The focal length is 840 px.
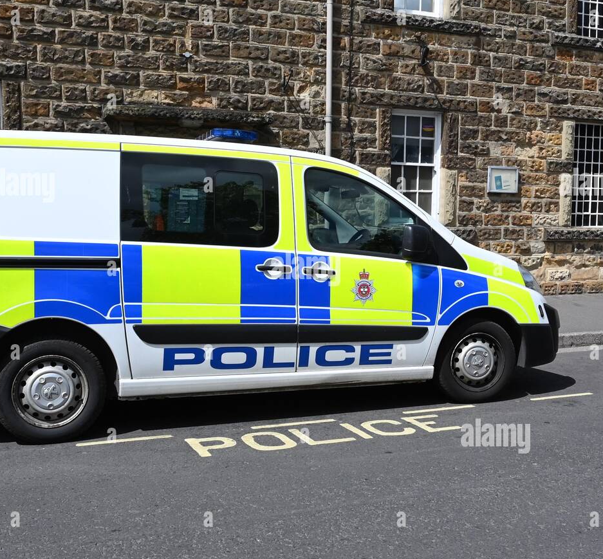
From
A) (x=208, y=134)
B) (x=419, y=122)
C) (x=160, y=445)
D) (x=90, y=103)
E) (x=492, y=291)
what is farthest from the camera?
(x=419, y=122)

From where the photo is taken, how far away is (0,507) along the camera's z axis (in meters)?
4.54

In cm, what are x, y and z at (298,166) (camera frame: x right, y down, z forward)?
(-2, -87, 649)

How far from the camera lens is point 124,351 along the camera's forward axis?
5977 millimetres

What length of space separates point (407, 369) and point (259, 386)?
126 cm

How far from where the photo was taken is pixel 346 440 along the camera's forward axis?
5950 mm

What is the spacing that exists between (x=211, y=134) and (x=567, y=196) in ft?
27.8

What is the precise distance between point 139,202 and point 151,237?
258 millimetres

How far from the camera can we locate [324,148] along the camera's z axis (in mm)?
12845

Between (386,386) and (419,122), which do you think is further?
(419,122)

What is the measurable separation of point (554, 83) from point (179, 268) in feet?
34.8

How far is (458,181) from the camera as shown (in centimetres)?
1389

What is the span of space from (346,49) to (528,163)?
12.7 ft

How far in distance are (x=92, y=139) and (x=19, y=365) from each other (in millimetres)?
1667

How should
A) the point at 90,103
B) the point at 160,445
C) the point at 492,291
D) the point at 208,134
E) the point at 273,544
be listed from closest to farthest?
the point at 273,544 < the point at 160,445 < the point at 492,291 < the point at 208,134 < the point at 90,103

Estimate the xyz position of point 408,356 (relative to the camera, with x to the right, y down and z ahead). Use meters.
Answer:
(0.88, 0.62, 6.80)

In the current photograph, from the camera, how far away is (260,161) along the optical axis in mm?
6380

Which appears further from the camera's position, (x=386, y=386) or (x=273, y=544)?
(x=386, y=386)

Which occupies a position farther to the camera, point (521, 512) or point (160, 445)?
point (160, 445)

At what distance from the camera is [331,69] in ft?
41.9

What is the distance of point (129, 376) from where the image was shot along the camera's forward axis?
6.03 metres

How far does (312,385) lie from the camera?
6.53m

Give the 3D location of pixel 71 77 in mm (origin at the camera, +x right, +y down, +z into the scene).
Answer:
(-3086, -2706, 11292)
